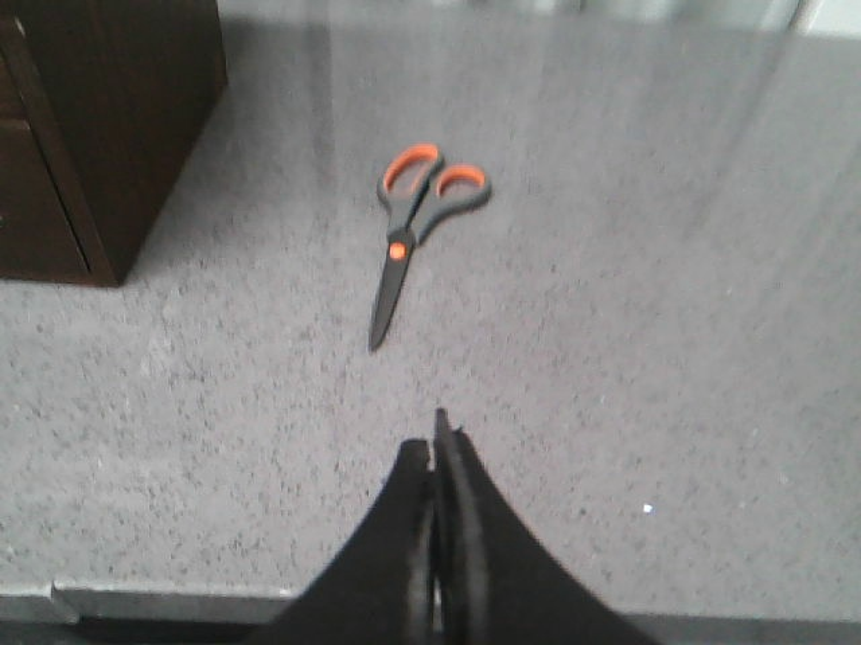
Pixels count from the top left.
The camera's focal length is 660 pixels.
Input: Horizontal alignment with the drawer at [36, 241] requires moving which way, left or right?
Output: Left for the drawer at [36, 241].
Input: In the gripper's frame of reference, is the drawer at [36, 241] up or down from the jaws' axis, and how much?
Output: The gripper should go 0.022 m down.
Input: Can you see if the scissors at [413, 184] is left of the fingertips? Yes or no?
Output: Yes.
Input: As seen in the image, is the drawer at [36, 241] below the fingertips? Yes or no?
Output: No.
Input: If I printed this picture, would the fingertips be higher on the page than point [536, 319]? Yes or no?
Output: No.
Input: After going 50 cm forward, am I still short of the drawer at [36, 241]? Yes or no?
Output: No.
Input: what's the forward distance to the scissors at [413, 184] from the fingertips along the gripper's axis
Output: That'd be 0.369 m.
